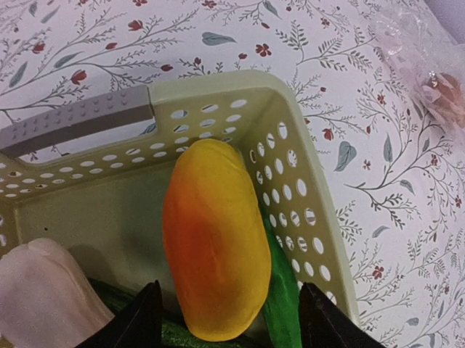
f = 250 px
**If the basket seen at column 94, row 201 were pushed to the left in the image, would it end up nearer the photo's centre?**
No.

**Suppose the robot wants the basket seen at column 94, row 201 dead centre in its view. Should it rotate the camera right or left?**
Left.

